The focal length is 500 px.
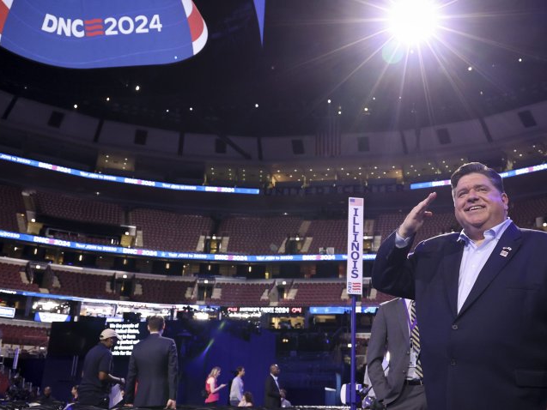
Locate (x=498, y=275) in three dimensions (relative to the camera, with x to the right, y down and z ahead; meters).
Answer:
(1.04, 0.33, 2.28)

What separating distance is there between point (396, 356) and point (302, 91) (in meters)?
28.9

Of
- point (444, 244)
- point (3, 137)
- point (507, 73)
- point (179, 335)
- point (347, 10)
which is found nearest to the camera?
point (444, 244)

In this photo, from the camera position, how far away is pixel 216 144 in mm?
40185

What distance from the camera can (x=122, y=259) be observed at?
37928 mm

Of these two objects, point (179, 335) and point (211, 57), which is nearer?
point (179, 335)

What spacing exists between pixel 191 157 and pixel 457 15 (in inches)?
876

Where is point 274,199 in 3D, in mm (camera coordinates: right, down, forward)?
(83, -446, 39811)

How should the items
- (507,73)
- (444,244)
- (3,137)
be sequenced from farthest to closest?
(3,137) → (507,73) → (444,244)

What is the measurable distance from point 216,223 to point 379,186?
13.3 metres

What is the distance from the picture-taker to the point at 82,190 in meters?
38.6

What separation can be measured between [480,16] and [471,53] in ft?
14.2

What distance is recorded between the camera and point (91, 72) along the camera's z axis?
28564 mm

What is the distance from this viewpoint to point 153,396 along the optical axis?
20.8 ft

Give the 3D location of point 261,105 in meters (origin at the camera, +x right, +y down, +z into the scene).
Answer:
(-0.81, -6.81, 34.40)

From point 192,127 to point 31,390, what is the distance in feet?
73.3

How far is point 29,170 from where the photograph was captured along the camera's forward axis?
116 feet

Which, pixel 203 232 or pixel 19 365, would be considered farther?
pixel 203 232

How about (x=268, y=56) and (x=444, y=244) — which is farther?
(x=268, y=56)

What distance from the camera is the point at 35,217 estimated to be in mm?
35419

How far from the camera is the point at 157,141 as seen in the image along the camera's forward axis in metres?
38.9

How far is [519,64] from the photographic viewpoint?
95.0 feet

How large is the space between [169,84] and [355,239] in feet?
80.5
